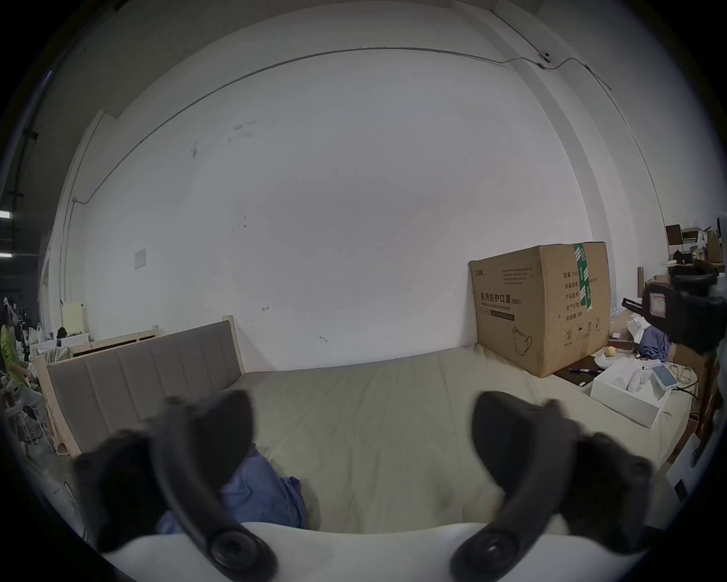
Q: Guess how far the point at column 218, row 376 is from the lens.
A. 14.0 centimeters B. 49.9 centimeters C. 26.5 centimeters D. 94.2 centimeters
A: D
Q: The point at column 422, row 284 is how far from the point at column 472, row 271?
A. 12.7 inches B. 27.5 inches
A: A
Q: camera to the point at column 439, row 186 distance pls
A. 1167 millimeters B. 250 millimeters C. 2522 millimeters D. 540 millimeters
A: A
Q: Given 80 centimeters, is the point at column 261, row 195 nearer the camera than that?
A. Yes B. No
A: B
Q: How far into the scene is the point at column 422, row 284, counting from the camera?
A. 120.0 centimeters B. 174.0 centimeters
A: A
